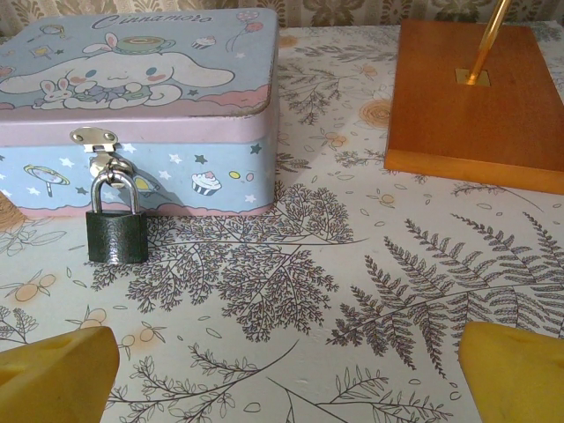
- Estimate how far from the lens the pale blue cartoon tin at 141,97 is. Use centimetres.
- 17.1 cm, roughly.
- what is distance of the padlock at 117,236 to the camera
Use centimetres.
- Its depth is about 18.4 cm.
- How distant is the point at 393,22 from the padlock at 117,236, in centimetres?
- That's roughly 38.3 cm.
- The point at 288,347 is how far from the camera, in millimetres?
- Looks like 162 mm.
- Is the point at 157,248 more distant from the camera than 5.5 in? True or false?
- True.
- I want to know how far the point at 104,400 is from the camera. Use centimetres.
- Roughly 8.8 cm.
